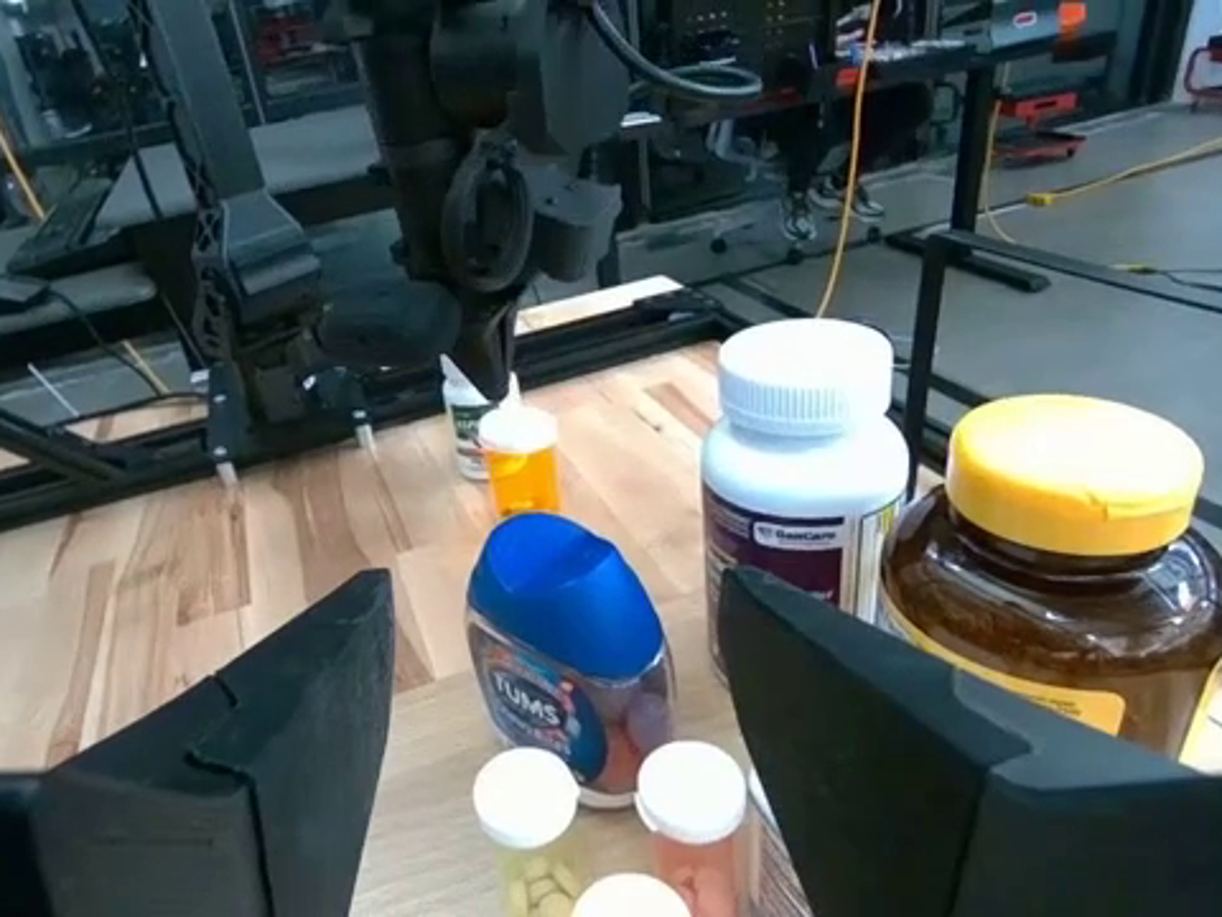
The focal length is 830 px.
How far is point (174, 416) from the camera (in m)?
0.699
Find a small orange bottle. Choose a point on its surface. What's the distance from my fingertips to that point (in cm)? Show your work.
Where the fingertips would meet: at (572, 601), depth ≈ 10.9 cm
Small orange bottle: at (518, 431), depth ≈ 47.6 cm
Ahead = object depth - fingertip depth = 47.6 - 10.9 = 36.7 cm
Right of the fingertips ≈ 0.4 cm
Down from the fingertips ≈ -3.6 cm
Straight-line distance = sqrt(ahead^2 + right^2 + down^2) = sqrt(36.7^2 + 0.4^2 + (-3.6)^2) = 36.9 cm
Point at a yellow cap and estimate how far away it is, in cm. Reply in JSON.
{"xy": [1073, 472], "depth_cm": 16.8}
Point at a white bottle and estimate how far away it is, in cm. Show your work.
Position in the image: (808, 447)
Opposite edges: (703, 494), (902, 494)
Apparent size = 902 - 703 = 199 px
True size ≈ 5.8 cm
Depth = focal length * true size / apparent size = 830 * 5.8 / 199 = 24.2 cm
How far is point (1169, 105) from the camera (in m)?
4.038
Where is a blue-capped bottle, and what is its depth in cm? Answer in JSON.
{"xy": [568, 650], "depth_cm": 22.8}
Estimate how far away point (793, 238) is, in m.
3.195
